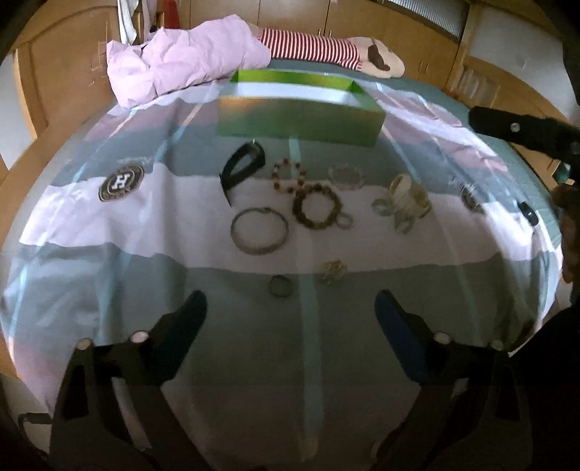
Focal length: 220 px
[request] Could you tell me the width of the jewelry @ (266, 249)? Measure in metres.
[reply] 0.061 metres
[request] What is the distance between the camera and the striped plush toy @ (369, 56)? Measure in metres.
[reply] 0.807 metres
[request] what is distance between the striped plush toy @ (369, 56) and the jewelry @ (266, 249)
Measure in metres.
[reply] 1.143 metres
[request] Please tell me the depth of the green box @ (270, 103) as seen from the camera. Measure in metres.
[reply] 0.296 metres
